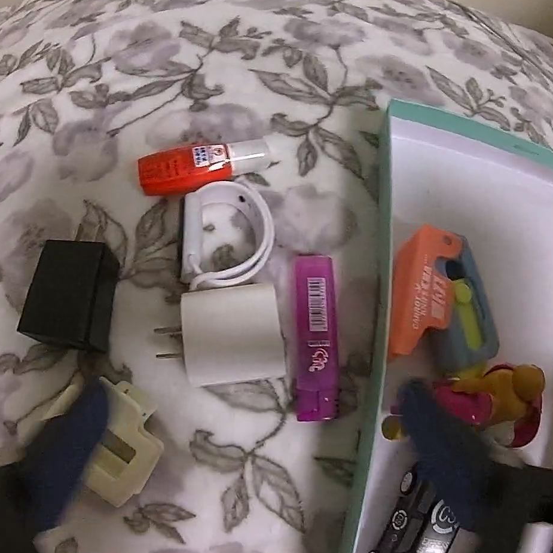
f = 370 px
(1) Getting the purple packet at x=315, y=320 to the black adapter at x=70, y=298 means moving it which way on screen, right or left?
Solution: left
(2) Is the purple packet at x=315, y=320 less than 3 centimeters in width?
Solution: Yes
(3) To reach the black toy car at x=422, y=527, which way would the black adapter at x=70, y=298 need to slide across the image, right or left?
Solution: right
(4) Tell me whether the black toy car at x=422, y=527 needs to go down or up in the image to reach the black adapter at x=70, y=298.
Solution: up
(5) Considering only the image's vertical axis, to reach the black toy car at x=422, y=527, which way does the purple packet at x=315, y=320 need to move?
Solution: down
